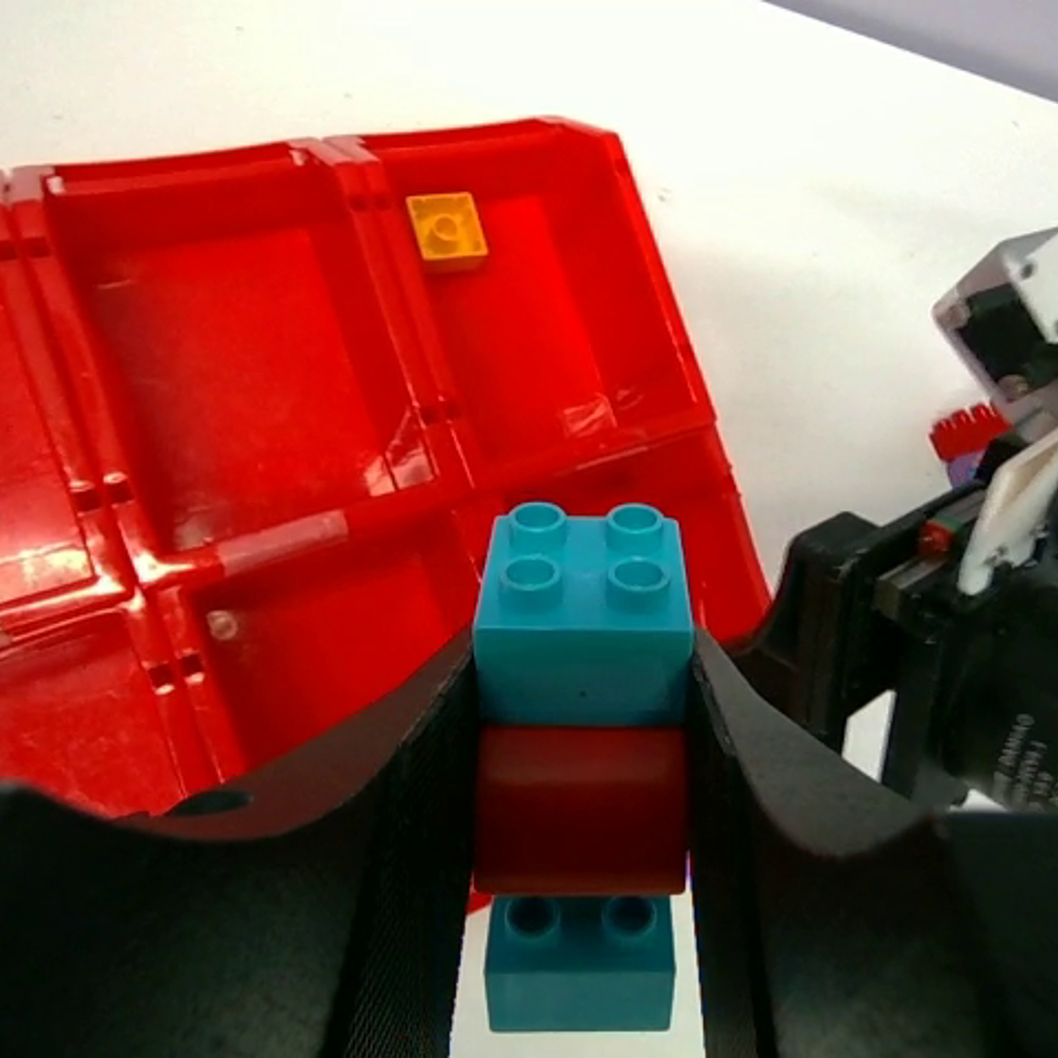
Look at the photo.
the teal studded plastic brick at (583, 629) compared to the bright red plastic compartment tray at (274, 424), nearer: teal studded plastic brick
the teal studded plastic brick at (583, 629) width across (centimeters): 3.1
